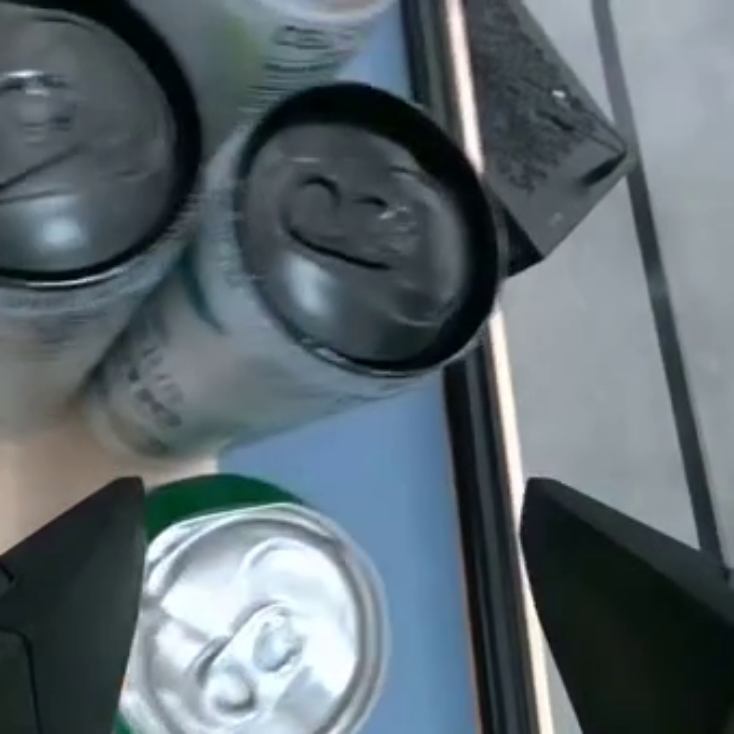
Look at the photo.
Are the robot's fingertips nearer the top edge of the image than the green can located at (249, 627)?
yes
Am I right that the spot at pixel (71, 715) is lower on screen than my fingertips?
yes
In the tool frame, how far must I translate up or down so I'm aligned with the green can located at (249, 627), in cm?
down 3.2 centimetres
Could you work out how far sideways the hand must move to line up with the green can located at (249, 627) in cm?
left 1.6 centimetres
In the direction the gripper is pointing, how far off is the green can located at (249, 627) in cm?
1.3 centimetres
